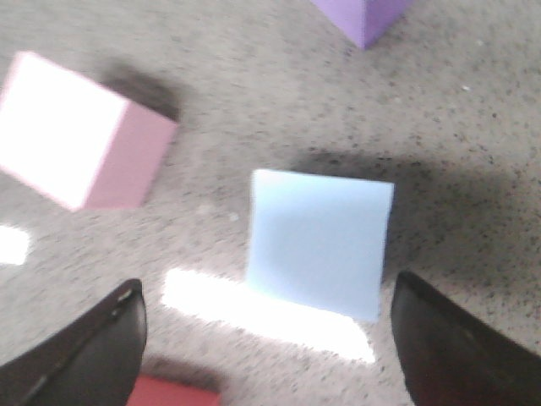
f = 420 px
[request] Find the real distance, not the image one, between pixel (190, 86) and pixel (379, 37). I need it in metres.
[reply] Around 0.112 m
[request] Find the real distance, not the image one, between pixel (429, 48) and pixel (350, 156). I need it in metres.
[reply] Around 0.071 m
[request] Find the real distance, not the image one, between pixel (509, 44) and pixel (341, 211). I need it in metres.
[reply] Around 0.136 m
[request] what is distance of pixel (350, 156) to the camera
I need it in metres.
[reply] Around 0.234 m
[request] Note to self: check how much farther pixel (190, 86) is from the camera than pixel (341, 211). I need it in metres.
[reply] Around 0.080 m
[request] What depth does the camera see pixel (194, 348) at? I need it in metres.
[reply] Around 0.249 m
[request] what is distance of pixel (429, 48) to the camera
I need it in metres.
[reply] Around 0.226 m
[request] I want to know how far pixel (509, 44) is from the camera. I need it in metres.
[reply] Around 0.219 m
